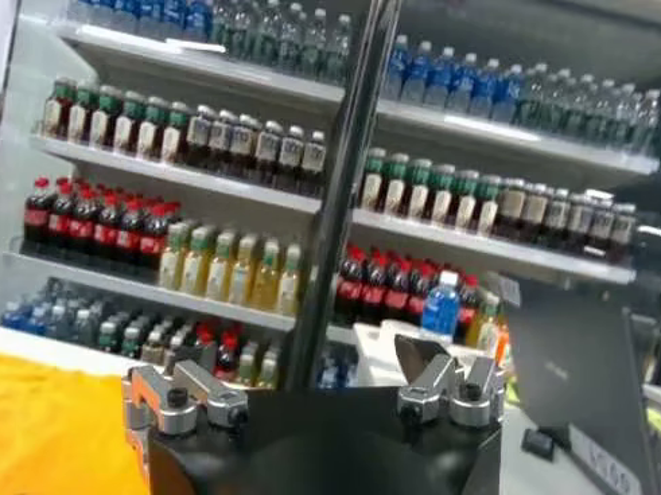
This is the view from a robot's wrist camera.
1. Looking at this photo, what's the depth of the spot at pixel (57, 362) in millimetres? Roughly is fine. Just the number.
448
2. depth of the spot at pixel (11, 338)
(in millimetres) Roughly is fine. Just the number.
470
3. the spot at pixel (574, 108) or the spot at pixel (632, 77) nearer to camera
spot at pixel (574, 108)
